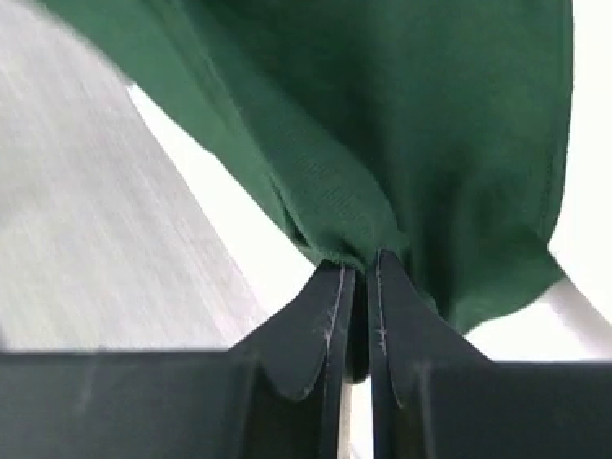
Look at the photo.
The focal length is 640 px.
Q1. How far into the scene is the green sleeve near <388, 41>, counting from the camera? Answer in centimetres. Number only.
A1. 17.4

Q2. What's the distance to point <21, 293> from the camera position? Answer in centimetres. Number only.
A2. 27.2

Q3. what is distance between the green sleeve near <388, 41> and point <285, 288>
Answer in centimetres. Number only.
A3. 8.7

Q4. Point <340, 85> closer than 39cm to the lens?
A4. Yep.

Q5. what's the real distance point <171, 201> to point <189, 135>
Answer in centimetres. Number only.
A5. 2.5

